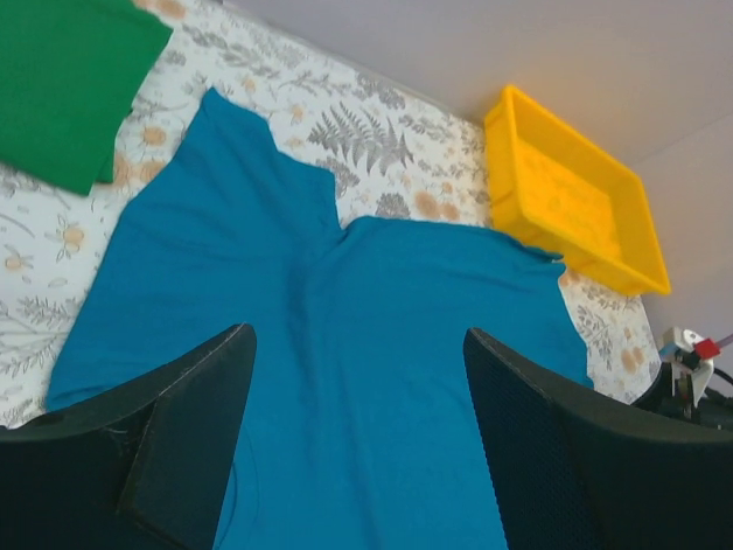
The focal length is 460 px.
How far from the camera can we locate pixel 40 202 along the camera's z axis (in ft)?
1.08

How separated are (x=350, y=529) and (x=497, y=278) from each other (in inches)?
13.97

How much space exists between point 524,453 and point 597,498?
2.8 cm

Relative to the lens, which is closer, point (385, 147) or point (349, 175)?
point (349, 175)

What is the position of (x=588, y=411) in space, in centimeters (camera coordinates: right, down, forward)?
(3.8, 2.4, 7.9)

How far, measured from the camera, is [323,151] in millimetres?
512

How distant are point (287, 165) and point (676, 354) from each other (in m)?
0.47

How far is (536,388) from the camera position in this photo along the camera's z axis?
0.09 meters

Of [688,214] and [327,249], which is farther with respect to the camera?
[688,214]

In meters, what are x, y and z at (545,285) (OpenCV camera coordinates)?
(0.254, 0.015, 0.651)

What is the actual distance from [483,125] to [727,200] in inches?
17.32

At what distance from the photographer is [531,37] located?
2.039ft

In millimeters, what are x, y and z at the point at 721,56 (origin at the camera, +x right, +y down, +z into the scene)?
(524, -321, 679)

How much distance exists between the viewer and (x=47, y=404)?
11.26 inches

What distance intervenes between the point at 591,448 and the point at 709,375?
0.56m

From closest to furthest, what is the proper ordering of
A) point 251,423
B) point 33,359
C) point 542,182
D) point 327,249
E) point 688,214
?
1. point 33,359
2. point 251,423
3. point 327,249
4. point 542,182
5. point 688,214

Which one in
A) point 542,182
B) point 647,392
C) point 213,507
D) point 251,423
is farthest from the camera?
point 542,182

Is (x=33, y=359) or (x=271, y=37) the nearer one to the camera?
(x=33, y=359)

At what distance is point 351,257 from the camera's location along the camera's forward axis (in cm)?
46.8

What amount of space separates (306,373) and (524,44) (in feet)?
1.76

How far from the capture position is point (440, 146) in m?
0.64

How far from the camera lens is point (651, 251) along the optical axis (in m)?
0.79

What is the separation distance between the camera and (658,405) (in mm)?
549
